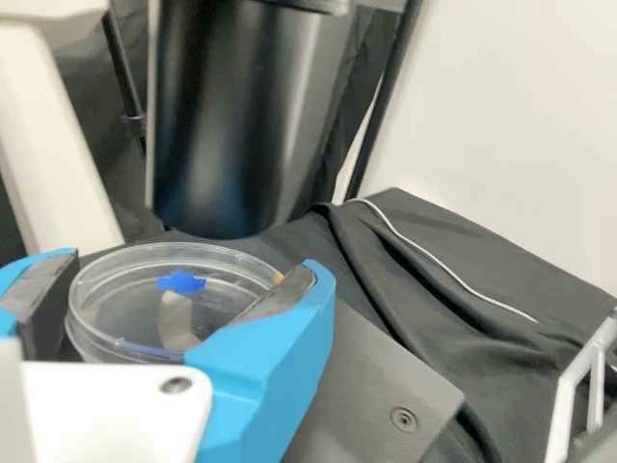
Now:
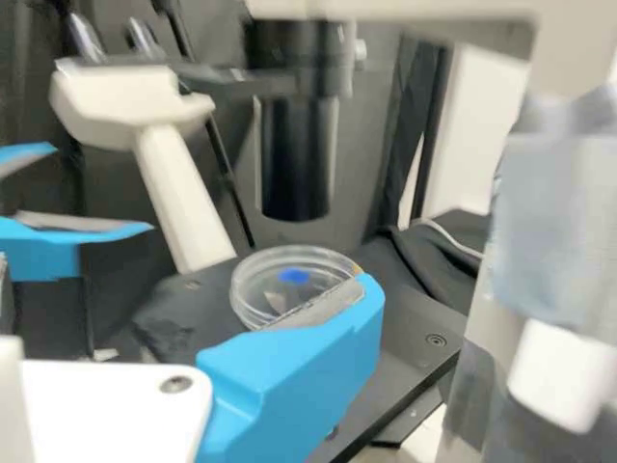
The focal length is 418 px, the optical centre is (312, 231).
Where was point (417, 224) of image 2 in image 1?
[353, 200]
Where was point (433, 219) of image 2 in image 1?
[370, 197]
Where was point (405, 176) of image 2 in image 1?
[347, 144]
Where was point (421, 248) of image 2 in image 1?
[357, 230]
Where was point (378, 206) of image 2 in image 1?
[313, 173]
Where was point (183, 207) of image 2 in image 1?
[38, 163]
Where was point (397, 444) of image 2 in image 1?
out of view
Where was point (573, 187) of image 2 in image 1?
out of view
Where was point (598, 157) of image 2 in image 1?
out of view
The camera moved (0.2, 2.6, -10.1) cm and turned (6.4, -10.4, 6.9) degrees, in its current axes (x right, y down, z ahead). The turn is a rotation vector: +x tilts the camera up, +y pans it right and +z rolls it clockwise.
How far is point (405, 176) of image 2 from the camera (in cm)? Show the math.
In image 1: (347, 144)
Lens distortion: small
Corrected for the turn = (347, 144) rotated by (-6.4, 10.4, -6.9) degrees = (416, 182)
Disparity in x = 416 - 405 = 11 px
Pixels from centre = 416 - 312 = 104 px
Depth = (focal length * move right - pixels from centre * move ahead) / disparity = (418 * 0.2 - 104 * (-10.1)) / 11 = (83.6 - (-1050.4)) / 11 = 1134 / 11 = 103.1 cm
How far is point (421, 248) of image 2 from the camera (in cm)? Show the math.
In image 1: (357, 230)
Lens distortion: small
Corrected for the turn = (357, 230) rotated by (-6.4, 10.4, -6.9) degrees = (439, 267)
Disparity in y = 267 - 248 = 19 px
Pixels from centre = 267 - 231 = 36 px
Depth = (focal length * move down - pixels from centre * move ahead) / disparity = (418 * 2.6 - 36 * (-10.1)) / 19 = (1086.8 - (-363.6)) / 19 = 1450.4 / 19 = 76.3 cm
